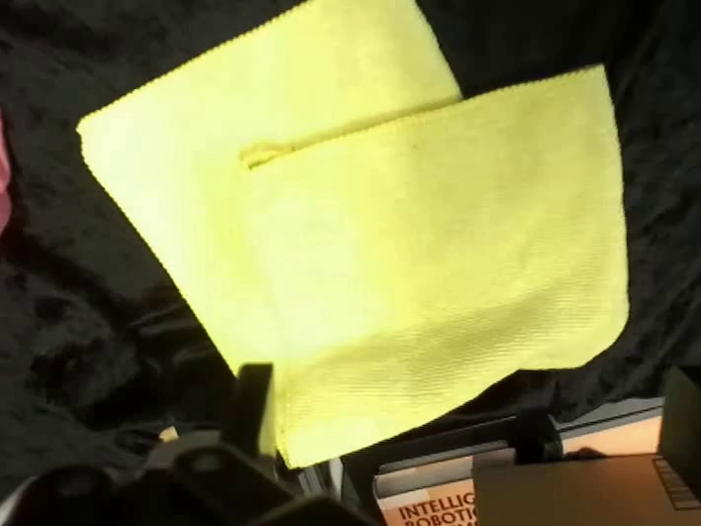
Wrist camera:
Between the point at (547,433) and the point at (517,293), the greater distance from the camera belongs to the point at (547,433).
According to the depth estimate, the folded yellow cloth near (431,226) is 318mm from the camera.
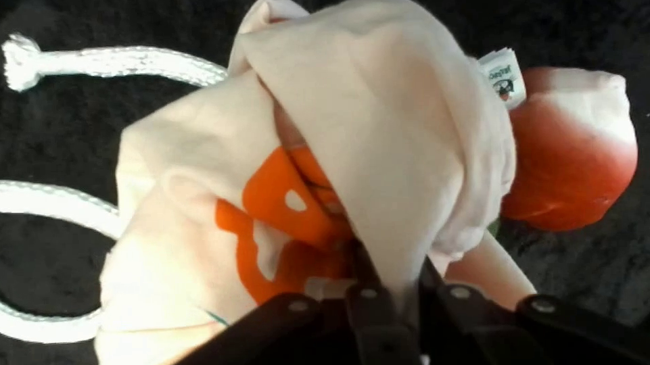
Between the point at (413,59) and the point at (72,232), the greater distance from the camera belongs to the point at (72,232).
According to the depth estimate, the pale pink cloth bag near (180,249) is 156mm from the camera.
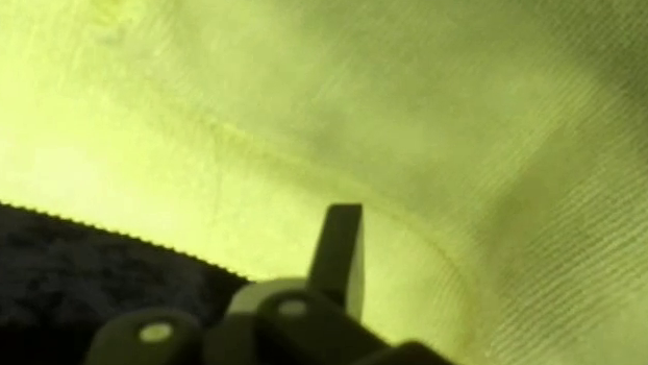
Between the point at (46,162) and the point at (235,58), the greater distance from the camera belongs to the point at (46,162).
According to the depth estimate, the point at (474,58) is 168mm from the camera.
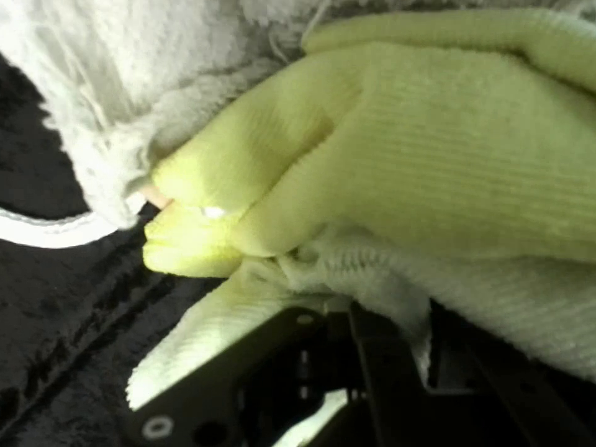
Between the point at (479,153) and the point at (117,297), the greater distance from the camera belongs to the point at (117,297).
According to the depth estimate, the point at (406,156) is 101mm from the camera.
